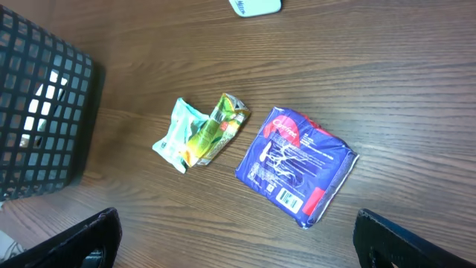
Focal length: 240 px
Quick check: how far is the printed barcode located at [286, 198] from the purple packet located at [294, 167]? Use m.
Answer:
About 0.041 meters
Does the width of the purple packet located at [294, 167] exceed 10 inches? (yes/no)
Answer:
No
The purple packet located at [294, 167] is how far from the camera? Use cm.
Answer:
About 31.8 centimeters
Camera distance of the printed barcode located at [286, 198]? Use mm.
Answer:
About 317 millimeters
